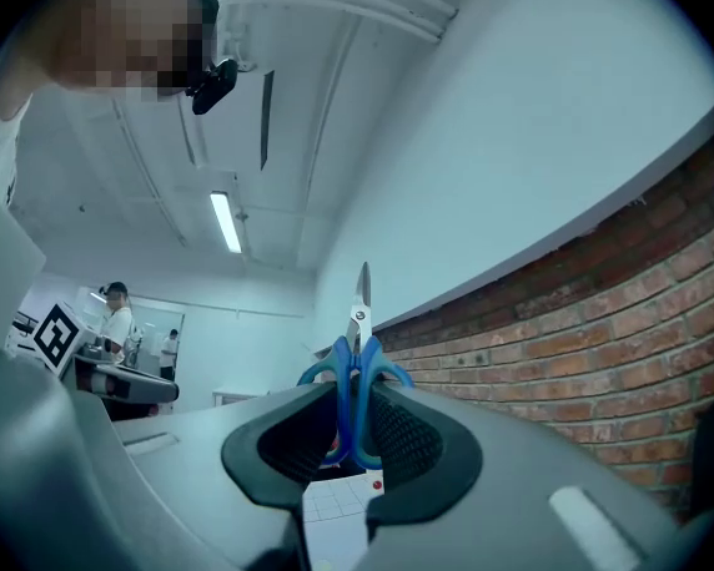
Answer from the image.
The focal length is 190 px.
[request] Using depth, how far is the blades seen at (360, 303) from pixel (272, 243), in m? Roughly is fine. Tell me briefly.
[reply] The actual distance between the blades seen at (360, 303) and pixel (272, 243) is close to 3.4 metres.
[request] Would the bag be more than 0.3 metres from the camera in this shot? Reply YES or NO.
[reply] I don't see the bag anywhere in the frame.
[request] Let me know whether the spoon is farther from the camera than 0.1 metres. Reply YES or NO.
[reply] I can't spot any spoon.
